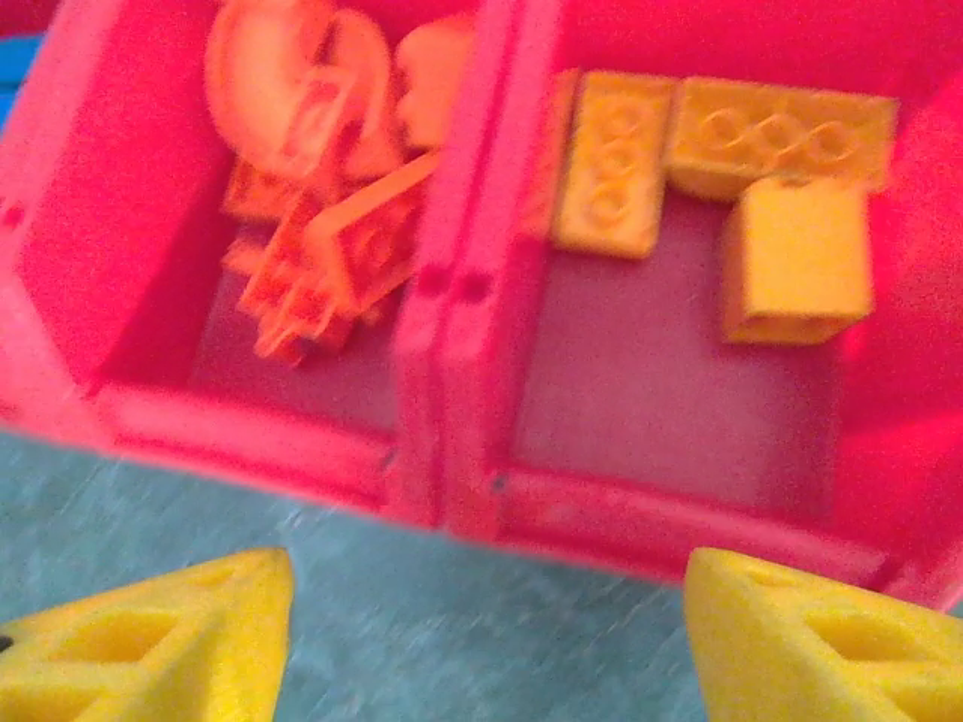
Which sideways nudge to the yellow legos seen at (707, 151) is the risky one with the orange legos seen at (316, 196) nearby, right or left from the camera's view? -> left
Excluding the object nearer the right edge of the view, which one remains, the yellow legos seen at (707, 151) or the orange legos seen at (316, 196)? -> the orange legos
